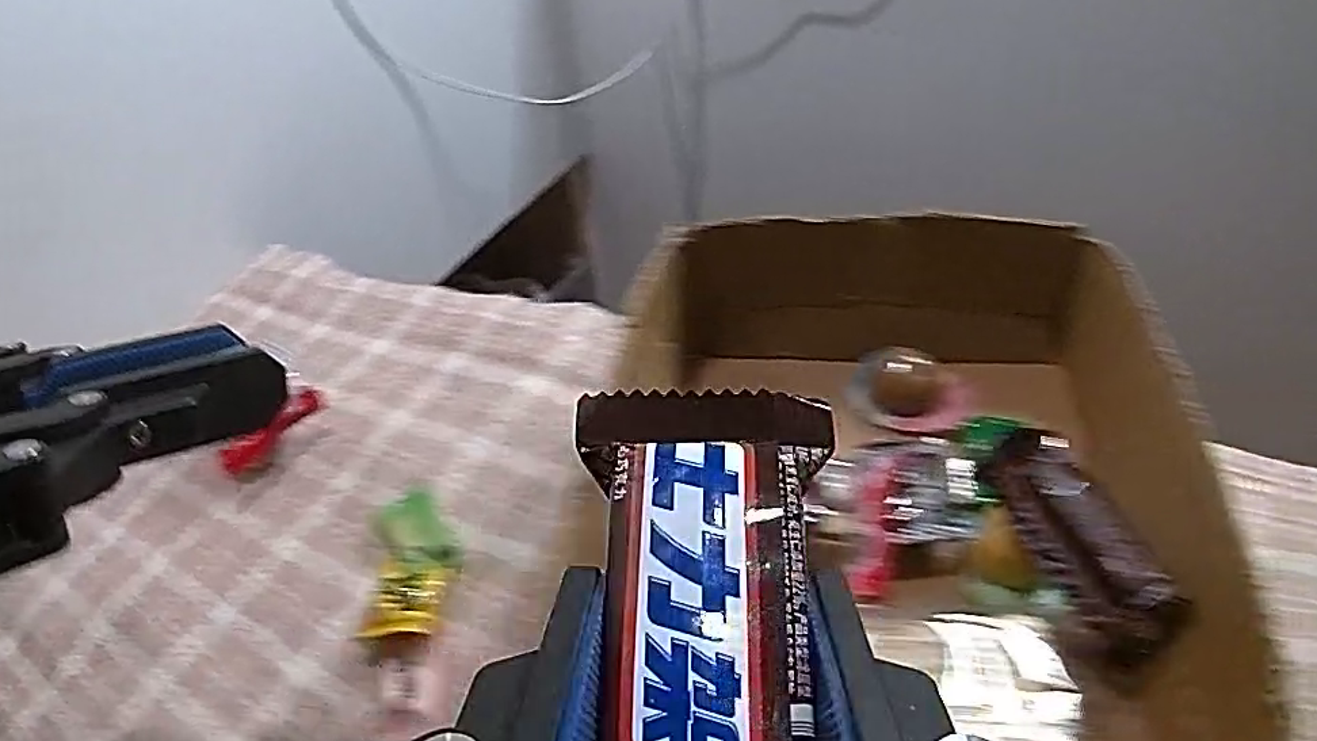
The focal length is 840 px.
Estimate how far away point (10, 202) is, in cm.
33.0
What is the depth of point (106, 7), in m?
0.35
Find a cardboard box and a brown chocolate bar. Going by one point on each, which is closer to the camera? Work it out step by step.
Cardboard box: at (1054, 332), depth ≈ 32.0 cm
Brown chocolate bar: at (707, 729), depth ≈ 9.5 cm
Depths: 9.5 < 32.0
Closer: brown chocolate bar
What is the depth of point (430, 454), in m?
0.33
